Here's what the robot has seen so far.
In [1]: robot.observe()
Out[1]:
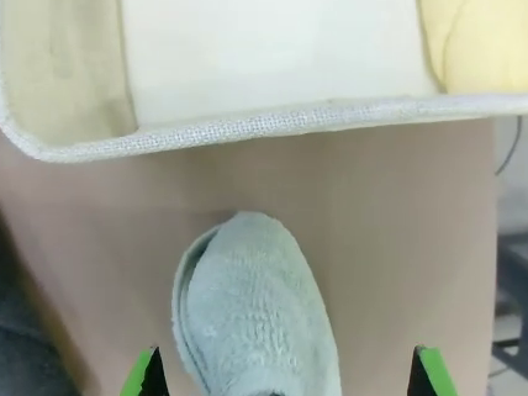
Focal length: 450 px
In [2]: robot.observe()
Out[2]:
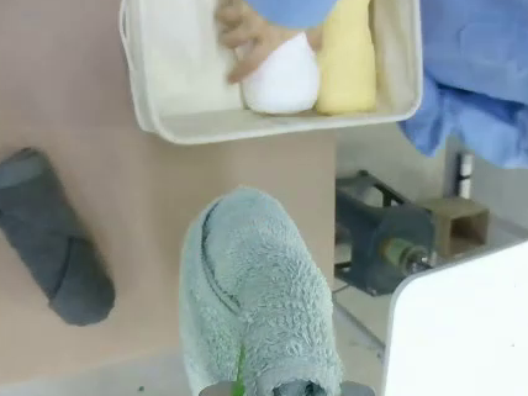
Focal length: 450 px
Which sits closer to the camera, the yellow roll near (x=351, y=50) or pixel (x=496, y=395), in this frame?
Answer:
The yellow roll near (x=351, y=50) sits closer.
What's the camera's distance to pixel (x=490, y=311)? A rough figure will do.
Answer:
About 868 millimetres from the camera.
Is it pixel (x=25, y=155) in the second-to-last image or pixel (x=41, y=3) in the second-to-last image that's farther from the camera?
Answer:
Pixel (x=25, y=155) in the second-to-last image is further away.
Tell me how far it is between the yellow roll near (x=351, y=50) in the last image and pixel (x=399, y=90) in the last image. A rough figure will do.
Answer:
Estimated: 72 millimetres.
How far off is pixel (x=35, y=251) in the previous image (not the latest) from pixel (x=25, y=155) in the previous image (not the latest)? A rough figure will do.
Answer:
Looks like 69 millimetres.
